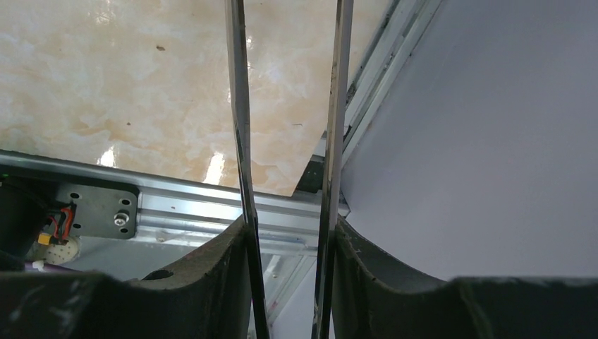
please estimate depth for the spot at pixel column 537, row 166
17.2 centimetres.
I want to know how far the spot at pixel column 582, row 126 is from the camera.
15.5 centimetres.
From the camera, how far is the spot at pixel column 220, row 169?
28.6 centimetres.
